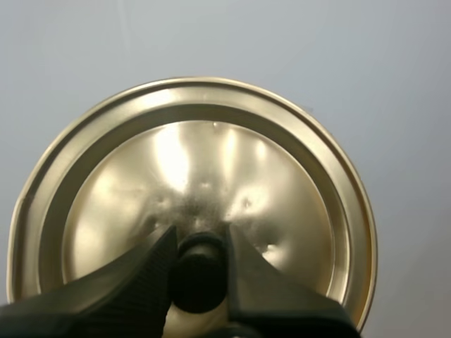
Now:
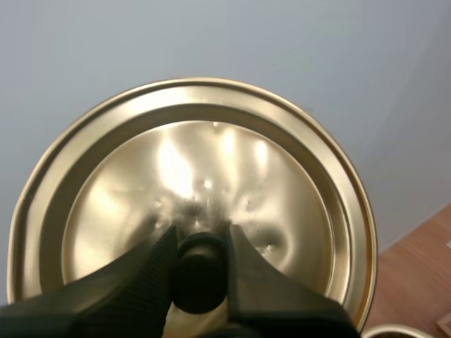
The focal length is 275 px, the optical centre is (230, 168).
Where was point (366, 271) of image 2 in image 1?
moved
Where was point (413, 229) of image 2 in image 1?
out of view
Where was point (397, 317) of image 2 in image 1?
out of view
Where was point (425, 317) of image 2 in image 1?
out of view
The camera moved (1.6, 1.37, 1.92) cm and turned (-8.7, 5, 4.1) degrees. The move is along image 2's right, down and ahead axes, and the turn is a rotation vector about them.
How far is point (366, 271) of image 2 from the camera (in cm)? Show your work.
Match in image 1: it moved, so can't triangulate
Depth by eye ≈ 13.7 cm
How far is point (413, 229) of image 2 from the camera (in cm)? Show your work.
Match in image 1: out of view, so can't triangulate
Depth by eye ≈ 50.4 cm
